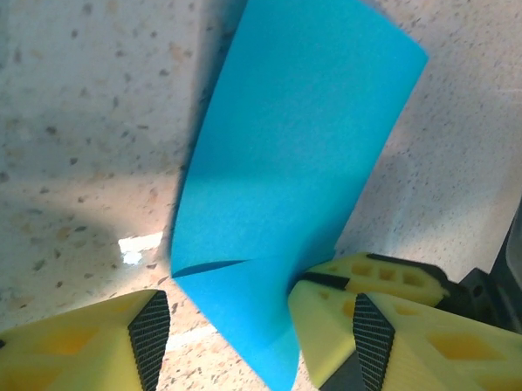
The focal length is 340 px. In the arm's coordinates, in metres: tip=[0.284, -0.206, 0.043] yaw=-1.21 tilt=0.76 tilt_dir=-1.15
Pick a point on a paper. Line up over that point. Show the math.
Paper: at (319, 75)
Going straight down, the gripper lands at: (194, 253)
Gap right in the image: about 0.059 m
Gap up in the image: about 0.054 m
Image right, in the arm's axes = (cos(yaw), sin(yaw)) = (cos(-1.21), sin(-1.21)) = (0.353, -0.936)
Image up, in the arm's axes = (-sin(yaw), cos(yaw)) = (0.936, 0.353)
Move = gap right * image right + gap up * image up = 0.059 * (0.353, -0.936) + 0.054 * (0.936, 0.353) = (0.071, -0.036) m
Target = tip + move = (0.284, -0.206) + (0.071, -0.036) = (0.355, -0.242) m
Length of the move = sqrt(0.071^2 + (-0.036)^2) = 0.080 m
Lined up before moving (within 0.02 m)? 0.080 >= 0.02, so no
